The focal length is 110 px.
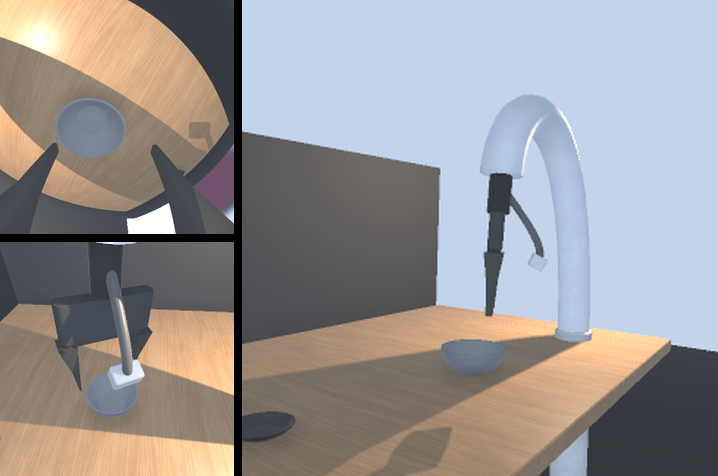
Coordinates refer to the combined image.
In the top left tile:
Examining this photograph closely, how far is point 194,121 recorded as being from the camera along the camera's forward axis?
0.25 metres

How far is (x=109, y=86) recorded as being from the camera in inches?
7.55

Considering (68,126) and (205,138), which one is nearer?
(68,126)

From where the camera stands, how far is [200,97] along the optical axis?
0.23m

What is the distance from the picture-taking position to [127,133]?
24.1 centimetres

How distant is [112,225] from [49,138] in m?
0.61

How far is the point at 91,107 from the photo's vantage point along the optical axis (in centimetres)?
20.0

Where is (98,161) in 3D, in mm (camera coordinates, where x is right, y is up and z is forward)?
(-47, -115, 272)

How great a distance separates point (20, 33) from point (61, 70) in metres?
0.13

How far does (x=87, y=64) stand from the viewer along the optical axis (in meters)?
0.17

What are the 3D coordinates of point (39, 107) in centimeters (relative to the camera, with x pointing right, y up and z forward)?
(-15.8, 1.9, 18.9)

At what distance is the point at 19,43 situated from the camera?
12.2 centimetres

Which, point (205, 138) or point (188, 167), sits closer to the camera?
point (205, 138)

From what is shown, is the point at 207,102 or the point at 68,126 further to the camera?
the point at 207,102

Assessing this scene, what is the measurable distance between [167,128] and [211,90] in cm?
16.8

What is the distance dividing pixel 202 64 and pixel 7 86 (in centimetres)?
178.3

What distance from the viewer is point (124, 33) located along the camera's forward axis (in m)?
0.15

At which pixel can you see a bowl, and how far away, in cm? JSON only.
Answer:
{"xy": [91, 127], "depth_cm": 21.9}
